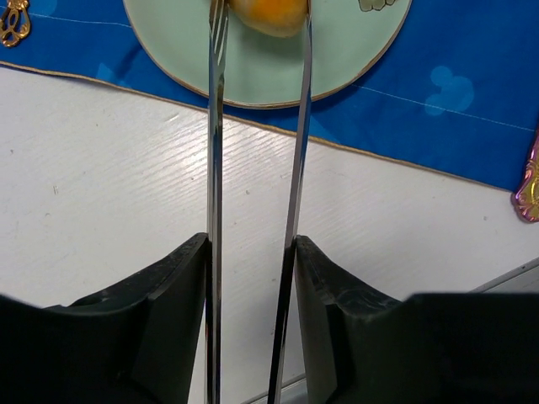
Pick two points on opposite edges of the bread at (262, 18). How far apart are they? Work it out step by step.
Physical size ≈ 4.0 cm
Edge pixels: (240, 18), (304, 18)
Apparent size = 304 - 240 = 64 px
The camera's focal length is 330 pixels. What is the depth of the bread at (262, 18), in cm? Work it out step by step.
Distance = focal length × physical size / apparent size = 330 × 4.0 / 64 = 20.6 cm
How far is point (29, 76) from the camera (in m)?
0.246
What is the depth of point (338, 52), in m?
0.224
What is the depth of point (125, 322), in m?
0.063
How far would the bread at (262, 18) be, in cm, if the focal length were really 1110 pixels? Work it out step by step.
Distance = focal length × physical size / apparent size = 1110 × 4.0 / 64 = 69.4 cm
